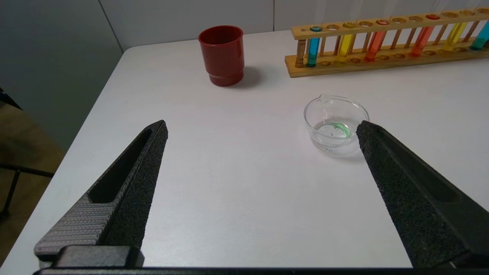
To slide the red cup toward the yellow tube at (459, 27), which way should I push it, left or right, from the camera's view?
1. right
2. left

1

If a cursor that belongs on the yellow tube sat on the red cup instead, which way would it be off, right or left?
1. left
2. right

1

